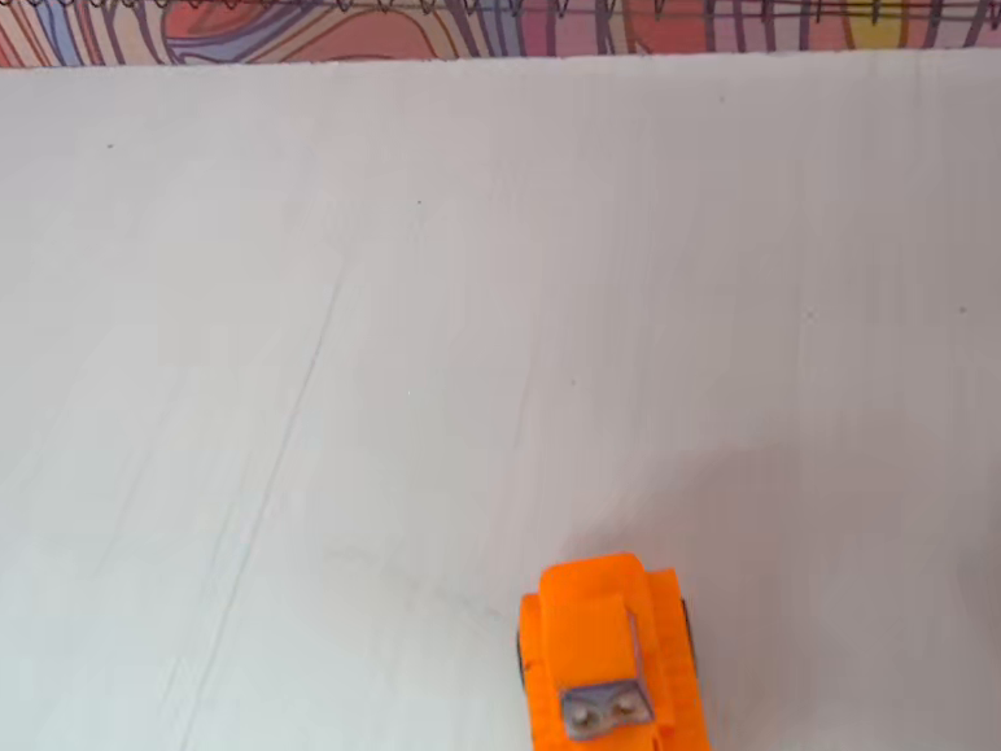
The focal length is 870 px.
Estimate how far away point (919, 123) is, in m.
0.213
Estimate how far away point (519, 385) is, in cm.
20.2
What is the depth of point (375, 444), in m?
0.204
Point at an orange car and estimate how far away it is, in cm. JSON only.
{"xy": [621, 750], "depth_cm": 13.4}
